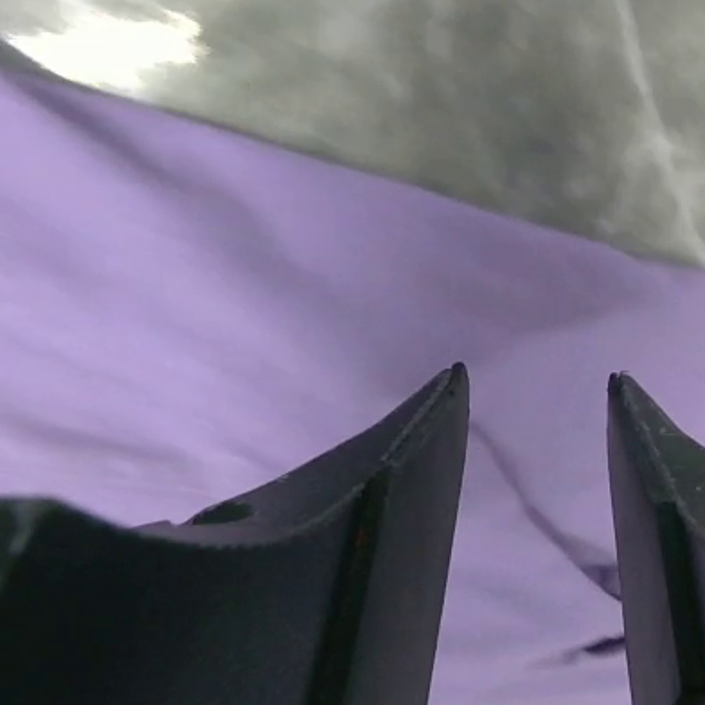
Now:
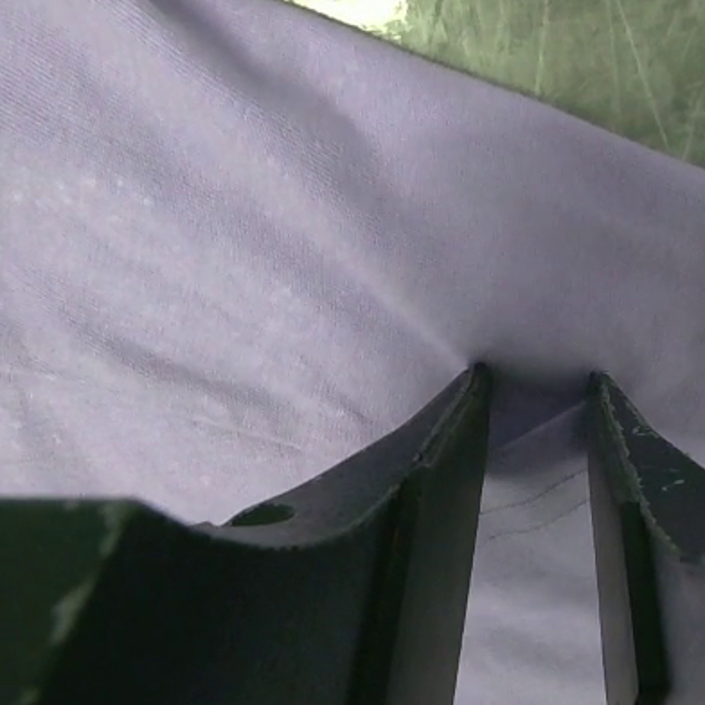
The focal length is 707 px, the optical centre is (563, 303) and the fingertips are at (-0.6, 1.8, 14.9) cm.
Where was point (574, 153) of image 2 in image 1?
[435, 222]
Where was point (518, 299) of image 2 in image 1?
[400, 347]
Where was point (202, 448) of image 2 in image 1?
[120, 508]
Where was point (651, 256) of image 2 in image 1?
[500, 295]
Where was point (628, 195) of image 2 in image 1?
[477, 249]
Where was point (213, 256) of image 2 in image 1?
[122, 331]
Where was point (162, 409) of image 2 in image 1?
[72, 474]
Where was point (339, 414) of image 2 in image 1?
[243, 462]
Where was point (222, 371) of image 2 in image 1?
[130, 435]
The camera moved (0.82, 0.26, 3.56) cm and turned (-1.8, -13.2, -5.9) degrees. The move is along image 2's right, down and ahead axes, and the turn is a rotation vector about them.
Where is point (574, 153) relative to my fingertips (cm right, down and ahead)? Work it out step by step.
Match in image 1: (435, 222)
Lens distortion: small
Corrected for the turn = (435, 222) rotated by (1.8, 13.2, 5.9) degrees = (609, 196)
Disparity in y = 196 - 153 = 43 px
Pixels from centre = 196 - 303 = -107 px
Depth = (focal length * move down - pixels from centre * move ahead) / disparity = (707 * 0.26 - (-107) * 3.56) / 43 = (183.82 - (-380.92)) / 43 = 564.74 / 43 = 13.1 cm
Right of the camera = (x - centre x) * depth / focal length = (574 - 563) * 13.1 / 707 = 0.2 cm
Down from the camera = (y - centre y) * depth / focal length = (153 - 303) * 13.1 / 707 = -2.8 cm
Offset = (right, down, depth) - fingertips = (0.2, -2.8, 13.1) - (-0.6, 1.8, 14.9) = (0.8, -4.6, -1.8) cm
Would closing now pinch that exact spot? no
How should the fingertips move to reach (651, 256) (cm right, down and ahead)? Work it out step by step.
Match in image 1: (500, 295)
Lens distortion: small
Corrected for the turn = (500, 295) rotated by (1.8, 13.2, 5.9) degrees = (666, 275)
Disparity in y = 275 - 256 = 19 px
Pixels from centre = 275 - 303 = -28 px
Depth = (focal length * move down - pixels from centre * move ahead) / disparity = (707 * 0.26 - (-28) * 3.56) / 19 = (183.82 - (-99.68)) / 19 = 283.5 / 19 = 14.9 cm
Right of the camera = (x - centre x) * depth / focal length = (651 - 563) * 14.9 / 707 = 1.9 cm
Down from the camera = (y - centre y) * depth / focal length = (256 - 303) * 14.9 / 707 = -1.0 cm
Offset = (right, down, depth) - fingertips = (1.9, -1.0, 14.9) - (-0.6, 1.8, 14.9) = (2.5, -2.8, 0.0) cm
Would closing now pinch that exact spot? no
